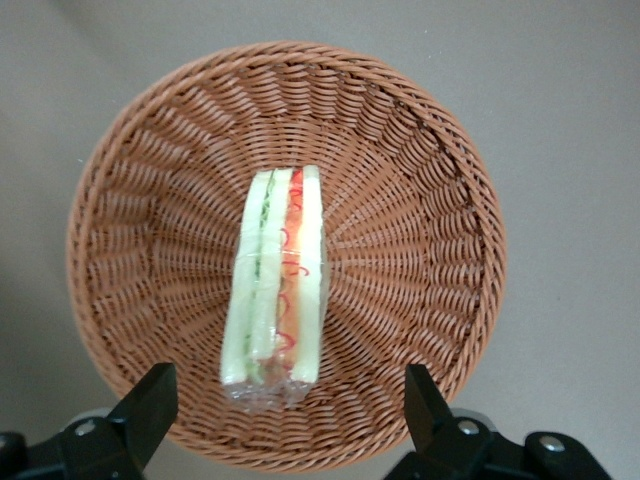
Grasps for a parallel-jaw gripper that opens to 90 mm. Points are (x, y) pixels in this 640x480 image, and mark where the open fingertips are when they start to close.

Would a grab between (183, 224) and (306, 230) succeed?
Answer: No

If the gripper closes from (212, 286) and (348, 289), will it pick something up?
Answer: Yes

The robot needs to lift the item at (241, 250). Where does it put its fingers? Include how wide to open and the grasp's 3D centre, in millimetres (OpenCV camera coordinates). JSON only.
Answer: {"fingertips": [[216, 277], [342, 277]], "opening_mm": 72, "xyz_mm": [-25, 18, 222]}

